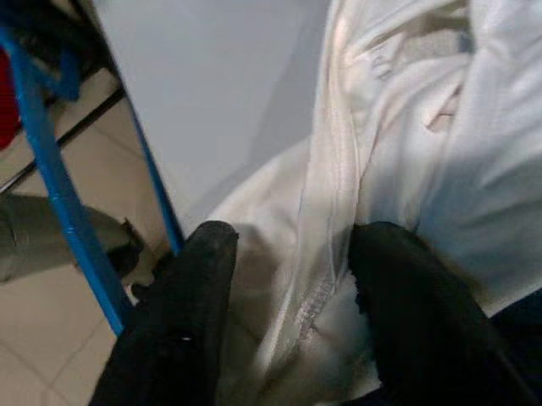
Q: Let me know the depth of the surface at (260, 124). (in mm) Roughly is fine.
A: Approx. 142 millimetres.
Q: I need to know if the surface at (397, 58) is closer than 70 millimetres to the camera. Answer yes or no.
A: No.
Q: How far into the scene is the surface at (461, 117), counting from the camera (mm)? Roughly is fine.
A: Approx. 98 millimetres.
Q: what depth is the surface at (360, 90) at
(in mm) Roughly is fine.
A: Approx. 124 millimetres.
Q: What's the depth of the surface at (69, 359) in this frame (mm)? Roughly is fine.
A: Approx. 825 millimetres.
